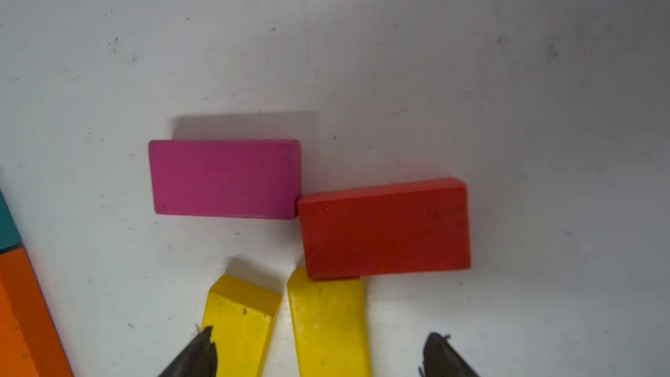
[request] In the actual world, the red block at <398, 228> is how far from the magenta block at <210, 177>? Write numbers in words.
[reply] Three inches
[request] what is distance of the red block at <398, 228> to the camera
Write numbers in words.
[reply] Four inches
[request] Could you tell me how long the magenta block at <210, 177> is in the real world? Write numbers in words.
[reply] Two inches
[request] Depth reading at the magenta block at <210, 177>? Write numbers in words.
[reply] Four inches
